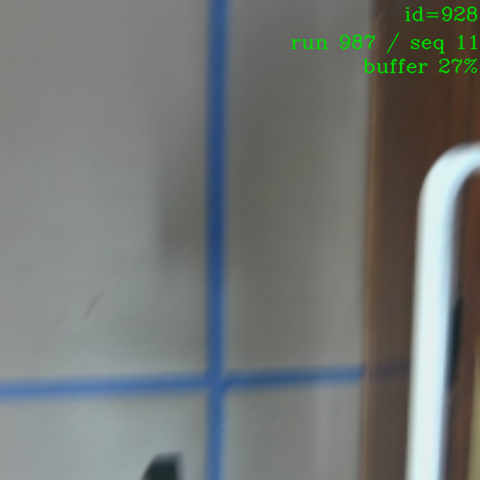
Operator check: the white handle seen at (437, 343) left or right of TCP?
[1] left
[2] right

[2]

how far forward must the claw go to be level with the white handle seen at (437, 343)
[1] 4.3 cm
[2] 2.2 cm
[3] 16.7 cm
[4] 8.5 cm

[2]

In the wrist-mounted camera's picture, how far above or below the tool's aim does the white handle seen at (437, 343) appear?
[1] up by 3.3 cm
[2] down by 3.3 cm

[1]

